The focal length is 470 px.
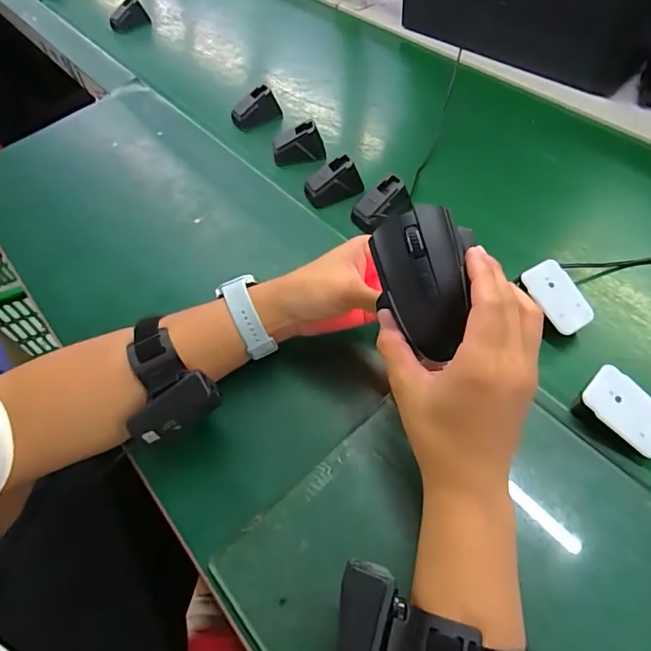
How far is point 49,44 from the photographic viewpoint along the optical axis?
90.5 cm

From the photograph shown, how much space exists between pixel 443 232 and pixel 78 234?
1.597ft

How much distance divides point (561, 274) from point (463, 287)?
0.610 feet

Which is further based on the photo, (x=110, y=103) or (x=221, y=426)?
(x=110, y=103)

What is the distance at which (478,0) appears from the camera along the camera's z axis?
2.264ft

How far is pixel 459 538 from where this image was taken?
11.07 inches

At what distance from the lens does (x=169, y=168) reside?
647 millimetres

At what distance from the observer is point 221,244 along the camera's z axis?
0.56m

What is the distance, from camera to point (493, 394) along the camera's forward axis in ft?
0.90

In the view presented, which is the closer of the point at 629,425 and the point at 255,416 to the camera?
the point at 629,425

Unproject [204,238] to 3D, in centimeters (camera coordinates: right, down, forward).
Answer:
(-14.2, -10.2, 56.1)

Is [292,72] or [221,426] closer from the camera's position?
[221,426]

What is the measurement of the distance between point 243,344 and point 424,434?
0.18m

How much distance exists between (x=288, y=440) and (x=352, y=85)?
77.2cm

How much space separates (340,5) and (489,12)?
0.32 metres

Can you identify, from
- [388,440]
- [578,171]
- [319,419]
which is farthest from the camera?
[578,171]

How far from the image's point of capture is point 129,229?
1.918 feet

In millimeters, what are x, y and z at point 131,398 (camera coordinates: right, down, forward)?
(-156, 58, 393)

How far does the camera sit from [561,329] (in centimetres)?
41.9

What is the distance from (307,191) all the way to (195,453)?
32.1cm

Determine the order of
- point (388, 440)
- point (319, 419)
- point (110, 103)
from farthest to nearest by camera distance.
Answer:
point (110, 103) → point (319, 419) → point (388, 440)

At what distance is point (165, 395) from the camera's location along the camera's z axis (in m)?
0.38

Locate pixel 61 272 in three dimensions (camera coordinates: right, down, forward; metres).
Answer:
(-0.307, -0.062, 0.566)
